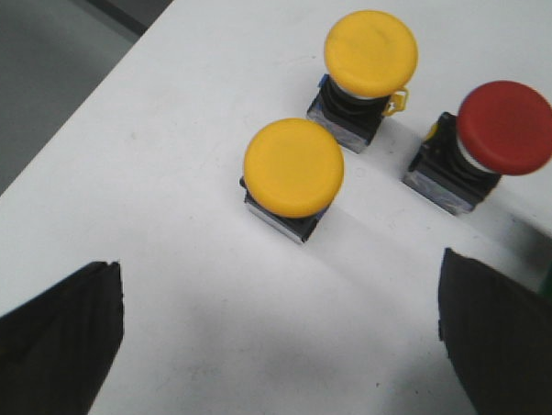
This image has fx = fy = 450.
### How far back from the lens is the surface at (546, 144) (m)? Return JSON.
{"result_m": 0.170}

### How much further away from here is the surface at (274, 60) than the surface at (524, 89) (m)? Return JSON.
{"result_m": 0.084}

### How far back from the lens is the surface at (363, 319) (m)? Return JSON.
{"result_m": 0.228}

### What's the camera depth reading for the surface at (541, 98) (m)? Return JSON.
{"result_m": 0.175}

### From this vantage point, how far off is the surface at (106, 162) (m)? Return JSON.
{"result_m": 0.245}

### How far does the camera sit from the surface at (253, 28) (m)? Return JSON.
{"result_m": 0.264}

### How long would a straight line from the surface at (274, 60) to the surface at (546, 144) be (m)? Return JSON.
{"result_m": 0.150}

